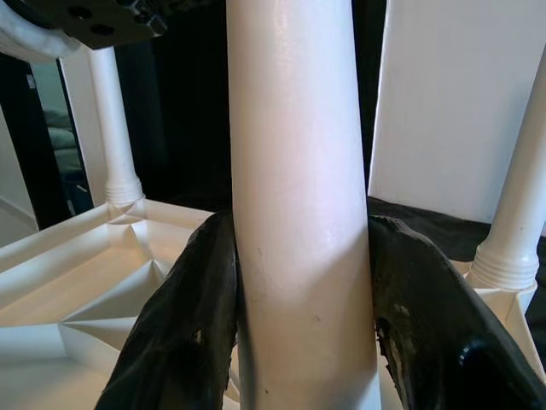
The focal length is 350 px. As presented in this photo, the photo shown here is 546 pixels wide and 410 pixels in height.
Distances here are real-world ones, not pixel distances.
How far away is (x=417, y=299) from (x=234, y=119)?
5.5 centimetres

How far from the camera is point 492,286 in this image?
0.29 metres

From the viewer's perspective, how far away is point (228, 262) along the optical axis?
74 mm

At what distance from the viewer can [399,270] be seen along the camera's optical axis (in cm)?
6.8

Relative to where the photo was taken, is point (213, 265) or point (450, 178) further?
point (450, 178)

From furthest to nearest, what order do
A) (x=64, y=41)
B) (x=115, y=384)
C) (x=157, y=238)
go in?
1. (x=157, y=238)
2. (x=64, y=41)
3. (x=115, y=384)

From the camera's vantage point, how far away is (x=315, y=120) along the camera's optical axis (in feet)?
0.24

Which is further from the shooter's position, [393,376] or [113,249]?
[113,249]

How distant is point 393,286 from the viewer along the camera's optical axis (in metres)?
0.07

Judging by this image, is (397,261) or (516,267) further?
(516,267)

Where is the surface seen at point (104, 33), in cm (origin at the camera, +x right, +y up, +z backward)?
(-5.9, 5.8, -12.0)

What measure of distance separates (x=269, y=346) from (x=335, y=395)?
1.8cm

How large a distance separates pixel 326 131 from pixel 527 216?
0.906 feet

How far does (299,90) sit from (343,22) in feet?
0.07

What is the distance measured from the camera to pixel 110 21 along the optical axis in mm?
114

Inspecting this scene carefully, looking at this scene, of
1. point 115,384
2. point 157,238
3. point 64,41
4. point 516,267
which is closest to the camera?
point 115,384

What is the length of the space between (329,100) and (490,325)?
2.05 inches

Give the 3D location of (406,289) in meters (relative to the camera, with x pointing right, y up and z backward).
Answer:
(0.025, -0.017, -0.065)

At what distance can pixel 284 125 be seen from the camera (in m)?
0.07

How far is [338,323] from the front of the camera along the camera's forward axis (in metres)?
0.07

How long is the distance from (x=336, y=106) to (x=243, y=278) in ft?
0.14

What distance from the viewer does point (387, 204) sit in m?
0.55

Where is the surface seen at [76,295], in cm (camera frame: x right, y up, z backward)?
(-16.7, -7.9, -29.1)
